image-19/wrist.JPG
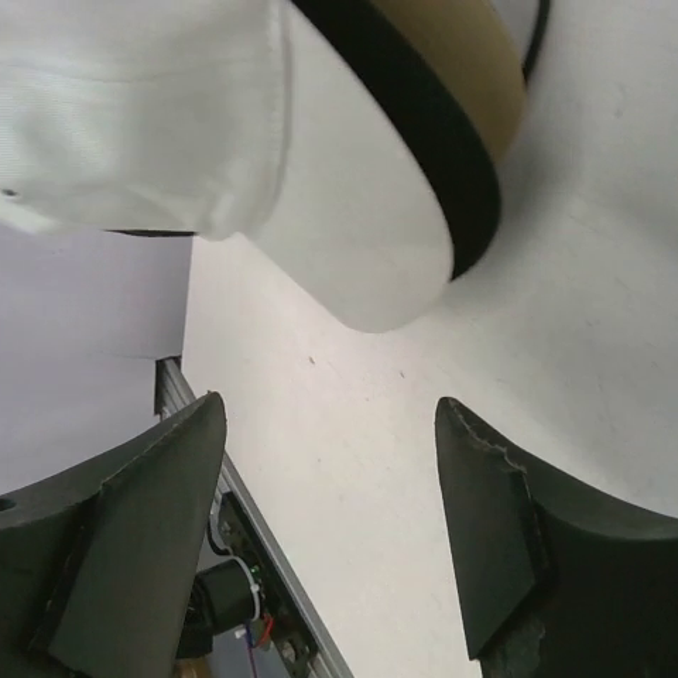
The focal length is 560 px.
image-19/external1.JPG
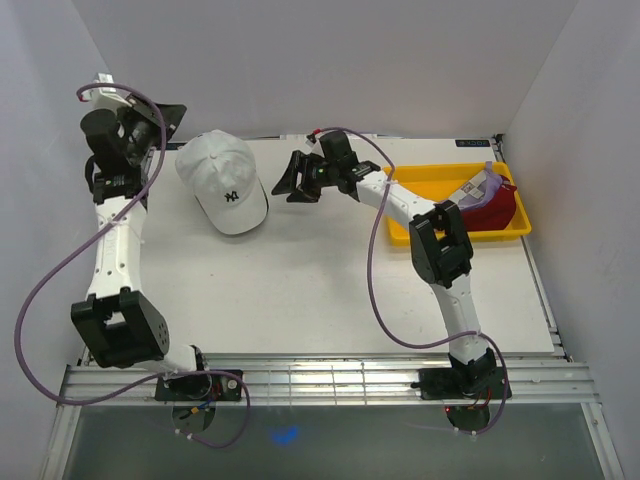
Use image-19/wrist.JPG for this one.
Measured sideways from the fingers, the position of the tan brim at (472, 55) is 45 millimeters to the right.
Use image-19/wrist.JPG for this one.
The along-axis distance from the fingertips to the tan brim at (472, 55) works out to 104 millimeters.
